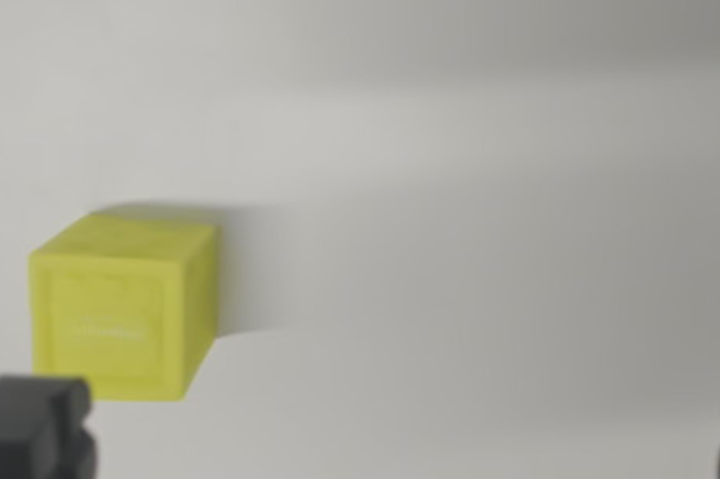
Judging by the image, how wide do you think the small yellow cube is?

69 mm

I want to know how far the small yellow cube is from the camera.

294 mm

